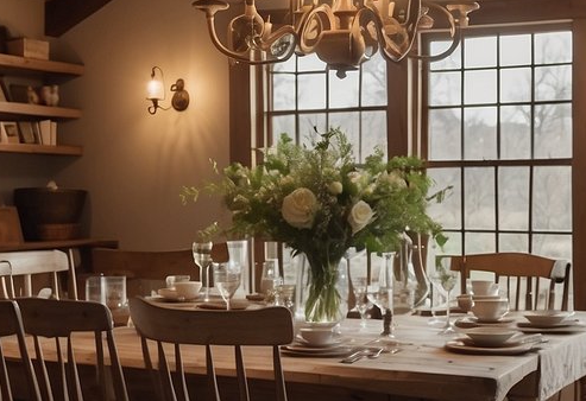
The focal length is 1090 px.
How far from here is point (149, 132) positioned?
22.2ft

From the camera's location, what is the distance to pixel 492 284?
3.50 m

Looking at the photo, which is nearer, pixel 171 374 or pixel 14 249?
pixel 171 374

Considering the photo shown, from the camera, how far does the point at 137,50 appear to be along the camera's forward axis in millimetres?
6804

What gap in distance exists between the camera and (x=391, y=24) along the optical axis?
12.2 ft

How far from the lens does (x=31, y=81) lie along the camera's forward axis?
694 cm

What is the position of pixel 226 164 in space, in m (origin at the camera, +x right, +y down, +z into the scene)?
(-0.39, -0.21, 6.47)

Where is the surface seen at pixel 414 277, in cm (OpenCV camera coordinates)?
(37, 24, 334)

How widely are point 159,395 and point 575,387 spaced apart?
3.09 meters

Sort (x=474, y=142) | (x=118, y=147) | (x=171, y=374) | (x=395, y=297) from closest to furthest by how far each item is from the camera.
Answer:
1. (x=171, y=374)
2. (x=395, y=297)
3. (x=474, y=142)
4. (x=118, y=147)

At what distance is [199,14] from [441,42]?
1553 millimetres

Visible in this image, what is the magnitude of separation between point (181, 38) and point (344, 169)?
141 inches

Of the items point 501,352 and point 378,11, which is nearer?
point 501,352

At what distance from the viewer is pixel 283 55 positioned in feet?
13.3

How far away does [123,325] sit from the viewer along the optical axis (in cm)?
362

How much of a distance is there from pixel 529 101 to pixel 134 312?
12.0 feet

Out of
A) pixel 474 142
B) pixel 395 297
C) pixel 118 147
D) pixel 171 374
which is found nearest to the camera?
pixel 171 374

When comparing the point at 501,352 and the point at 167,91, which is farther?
the point at 167,91

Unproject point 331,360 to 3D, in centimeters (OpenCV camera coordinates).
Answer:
(10, 42, 284)

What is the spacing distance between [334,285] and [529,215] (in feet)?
8.53

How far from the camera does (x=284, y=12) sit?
20.6ft

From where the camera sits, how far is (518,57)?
5717 mm

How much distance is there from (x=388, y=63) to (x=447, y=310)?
2715 millimetres
